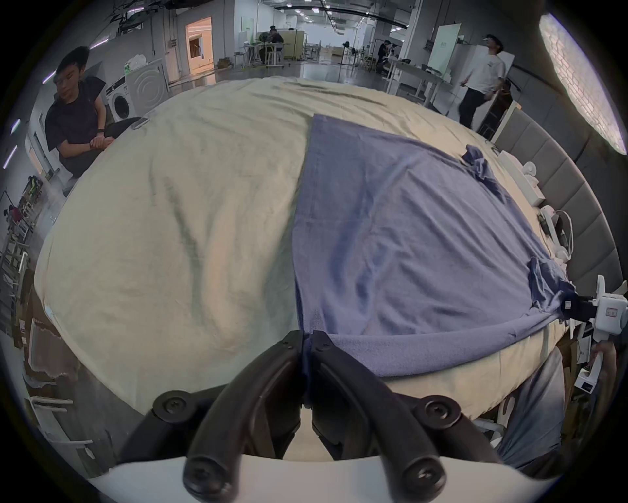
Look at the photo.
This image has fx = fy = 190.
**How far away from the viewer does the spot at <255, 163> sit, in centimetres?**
That's 25.6 cm.

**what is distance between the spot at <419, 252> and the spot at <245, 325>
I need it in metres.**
Roughly 0.212 m.

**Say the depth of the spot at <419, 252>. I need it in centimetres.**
Its depth is about 20.7 cm.

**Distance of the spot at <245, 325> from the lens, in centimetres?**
About 15.4 cm.

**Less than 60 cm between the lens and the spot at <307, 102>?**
yes

